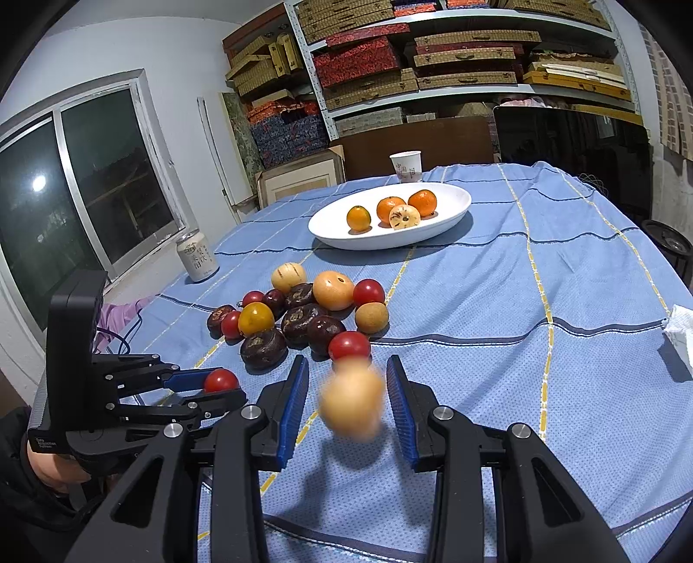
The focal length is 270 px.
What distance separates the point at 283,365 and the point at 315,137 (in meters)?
1.626

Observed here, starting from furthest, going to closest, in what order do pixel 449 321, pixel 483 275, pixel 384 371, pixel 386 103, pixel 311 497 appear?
pixel 386 103 > pixel 483 275 > pixel 449 321 > pixel 384 371 > pixel 311 497

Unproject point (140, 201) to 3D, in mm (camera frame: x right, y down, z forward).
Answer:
(-1174, -531, 1099)

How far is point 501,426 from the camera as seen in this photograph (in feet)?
0.400

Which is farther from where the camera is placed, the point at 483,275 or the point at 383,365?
the point at 483,275

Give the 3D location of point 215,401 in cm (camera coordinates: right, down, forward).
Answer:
(-9.8, 7.8, 16.7)

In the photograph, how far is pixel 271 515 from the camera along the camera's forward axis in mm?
109

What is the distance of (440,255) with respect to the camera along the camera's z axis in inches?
11.82

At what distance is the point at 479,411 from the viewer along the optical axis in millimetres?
135

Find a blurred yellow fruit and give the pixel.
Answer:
(351, 405)

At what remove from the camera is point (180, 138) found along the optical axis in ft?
3.723

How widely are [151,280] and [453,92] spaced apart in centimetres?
184.6

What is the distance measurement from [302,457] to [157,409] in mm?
100

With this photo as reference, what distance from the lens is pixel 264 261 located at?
0.429 meters

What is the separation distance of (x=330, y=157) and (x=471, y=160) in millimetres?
776

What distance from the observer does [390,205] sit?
0.371 metres

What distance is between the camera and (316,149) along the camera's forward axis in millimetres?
1499

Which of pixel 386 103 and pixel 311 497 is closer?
pixel 311 497
